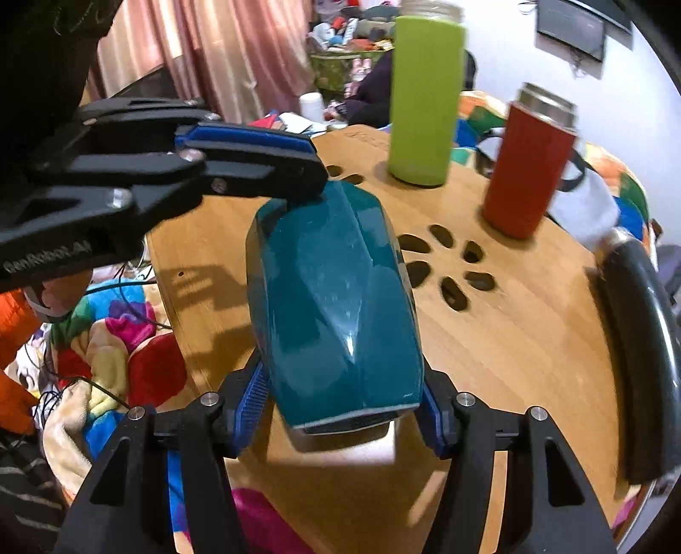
- closer one? point (487, 156) / the teal cup
= teal cup
- I'd like the distance from the camera to point (210, 339). Measure in inches. Roughly is fine.
= 6
